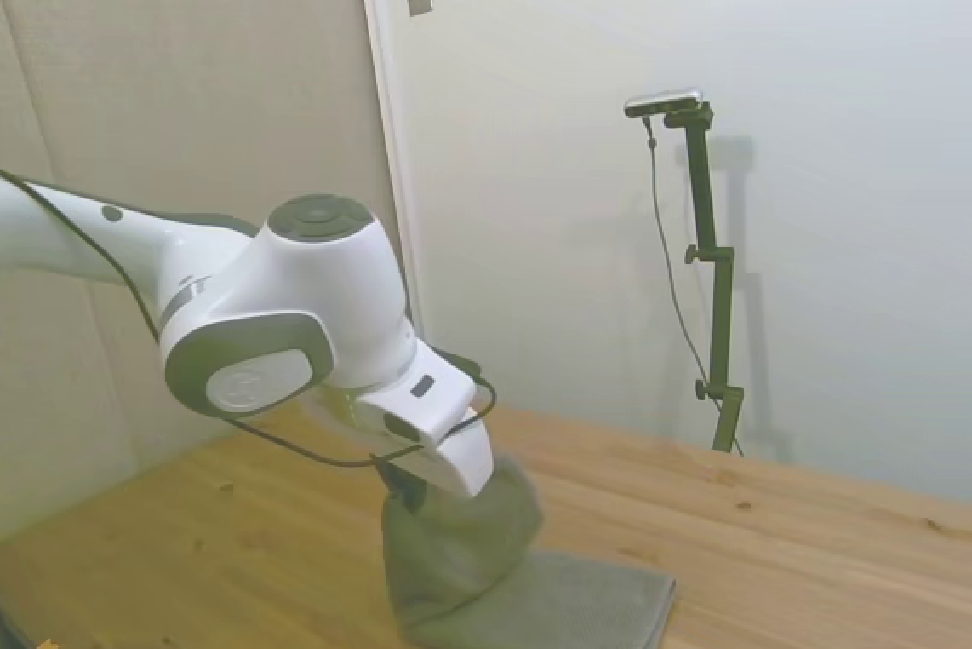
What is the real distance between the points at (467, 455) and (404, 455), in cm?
7.1
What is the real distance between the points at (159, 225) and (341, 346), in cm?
17.3
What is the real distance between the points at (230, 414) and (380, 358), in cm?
11.3
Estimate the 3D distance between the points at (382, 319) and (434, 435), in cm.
9.7
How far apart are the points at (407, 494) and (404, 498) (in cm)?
1.2
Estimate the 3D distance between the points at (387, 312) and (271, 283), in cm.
8.6
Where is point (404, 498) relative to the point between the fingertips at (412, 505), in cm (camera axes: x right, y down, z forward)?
-0.7, -1.5, -2.7
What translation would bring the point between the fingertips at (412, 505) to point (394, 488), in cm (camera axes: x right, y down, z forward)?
-1.7, -2.5, -2.7
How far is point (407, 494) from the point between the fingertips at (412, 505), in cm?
4.2
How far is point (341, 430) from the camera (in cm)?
61.7
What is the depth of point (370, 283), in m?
0.461
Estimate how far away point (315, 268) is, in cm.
44.1
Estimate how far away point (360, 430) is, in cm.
59.4
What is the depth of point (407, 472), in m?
0.608
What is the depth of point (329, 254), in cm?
44.0
